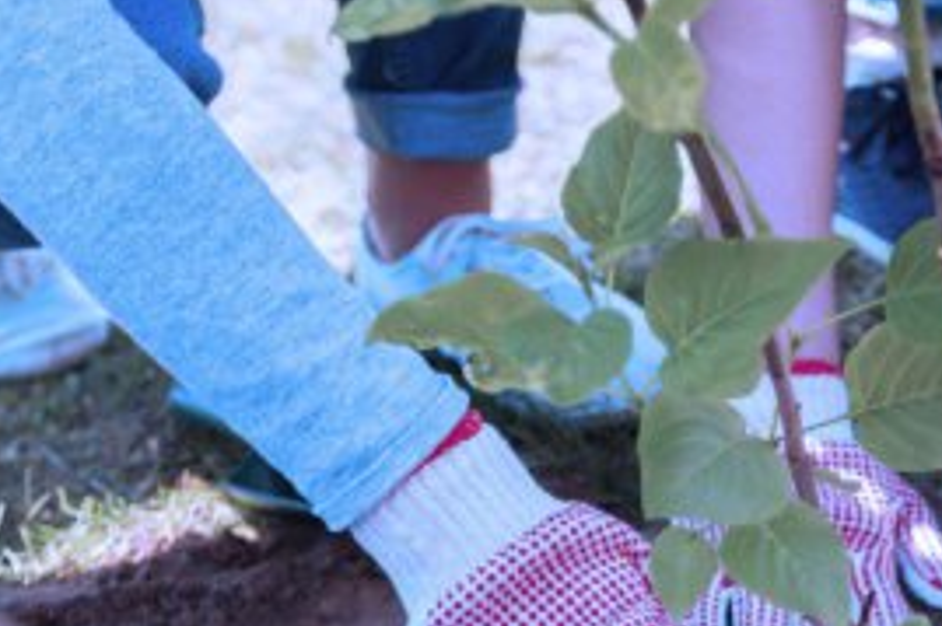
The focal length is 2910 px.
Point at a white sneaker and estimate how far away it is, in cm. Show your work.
Pixel: (537, 278)
Edges: (365, 229), (656, 372)
Size in the image = √((656 − 365)² + (372 − 229)²) = 324 px
True size ≈ 14.4 cm
Distance from the camera = focal length × true size ÷ size in the image = 2910 × 14.4 ÷ 324 = 129.3 cm
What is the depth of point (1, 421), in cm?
136.3
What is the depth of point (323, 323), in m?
0.990
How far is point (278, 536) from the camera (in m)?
1.207
